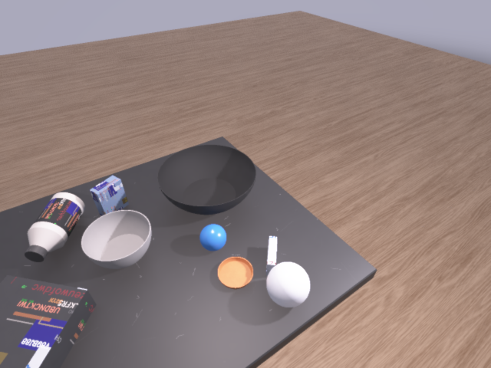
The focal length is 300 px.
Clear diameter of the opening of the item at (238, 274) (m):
0.058 m
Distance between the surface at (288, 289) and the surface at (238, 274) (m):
0.110 m
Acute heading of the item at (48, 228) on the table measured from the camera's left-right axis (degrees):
89°
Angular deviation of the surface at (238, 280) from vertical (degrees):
90°
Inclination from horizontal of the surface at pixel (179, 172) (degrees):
53°
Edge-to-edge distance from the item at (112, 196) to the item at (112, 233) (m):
0.043 m
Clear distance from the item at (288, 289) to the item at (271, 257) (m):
0.005 m
